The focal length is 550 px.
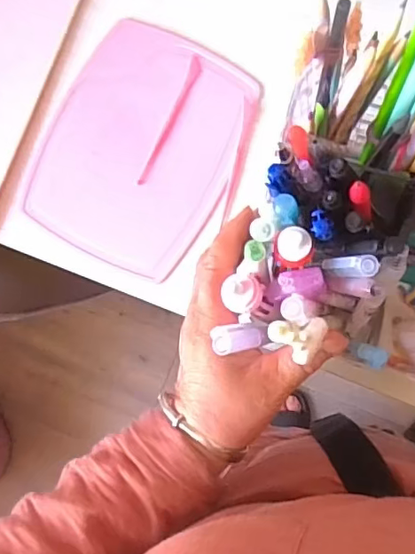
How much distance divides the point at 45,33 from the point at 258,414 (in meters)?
0.38

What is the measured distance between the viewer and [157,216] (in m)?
0.42

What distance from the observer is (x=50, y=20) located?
507 mm

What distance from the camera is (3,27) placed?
0.50m

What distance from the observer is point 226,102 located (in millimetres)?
421

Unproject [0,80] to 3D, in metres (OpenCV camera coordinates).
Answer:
(-0.165, -0.159, 0.492)

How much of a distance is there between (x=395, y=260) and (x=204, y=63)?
0.793 feet

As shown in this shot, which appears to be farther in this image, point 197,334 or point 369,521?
point 197,334

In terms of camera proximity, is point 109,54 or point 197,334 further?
point 109,54

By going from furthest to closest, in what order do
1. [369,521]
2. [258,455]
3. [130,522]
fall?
[258,455], [130,522], [369,521]

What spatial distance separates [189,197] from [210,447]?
19.5 cm

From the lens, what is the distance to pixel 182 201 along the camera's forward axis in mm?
421

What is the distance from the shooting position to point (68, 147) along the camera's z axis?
0.44m

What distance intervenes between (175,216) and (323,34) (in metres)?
0.20

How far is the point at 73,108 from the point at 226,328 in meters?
0.25

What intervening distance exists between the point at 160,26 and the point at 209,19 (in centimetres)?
3.8

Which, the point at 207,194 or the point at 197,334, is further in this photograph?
the point at 207,194

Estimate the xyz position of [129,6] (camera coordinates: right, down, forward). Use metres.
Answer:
(-0.056, -0.205, 0.449)

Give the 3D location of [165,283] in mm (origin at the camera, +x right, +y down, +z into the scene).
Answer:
(-30, 6, 417)

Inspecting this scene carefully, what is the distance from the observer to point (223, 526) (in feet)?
0.81

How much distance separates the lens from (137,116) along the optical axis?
1.424ft

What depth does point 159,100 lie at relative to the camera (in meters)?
0.43

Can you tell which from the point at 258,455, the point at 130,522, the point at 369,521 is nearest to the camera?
the point at 369,521
